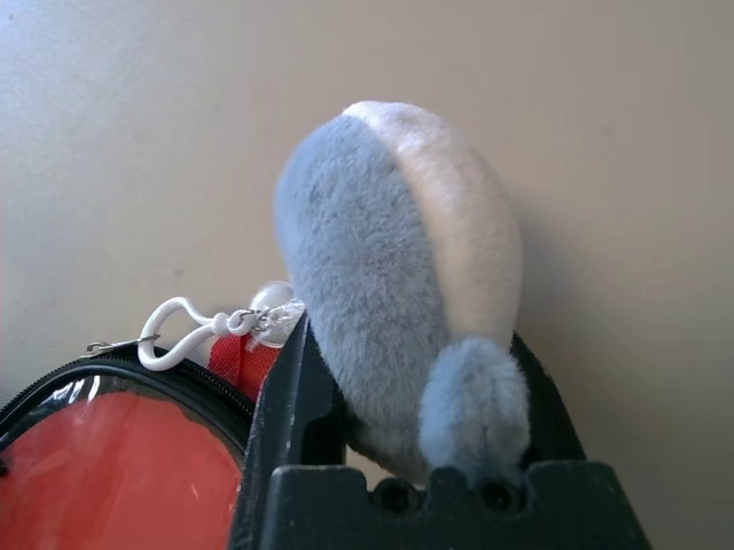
Query: What's nearer the camera in this picture, the white clip at (184, 325) or the plush charm at (395, 287)?
Result: The plush charm.
Query: Tell me how far into the scene point (154, 531) sits, measured from the camera.
Result: 13.4 cm.
Query: Estimate the distance from the camera to point (185, 486).
Result: 13.5 cm.
Query: Tell me which of point (352, 143) and point (268, 189) sits nearer to the lens.
Result: Point (352, 143).
Query: the depth at point (352, 389)?
Result: 8.7 cm.
Query: Based on this photo, what's the distance between point (92, 505) and the plush charm at (395, 287)?
Result: 13.2 cm.
Query: Please tell me the depth of point (368, 414) as seen from the camera.
Result: 8.6 cm.
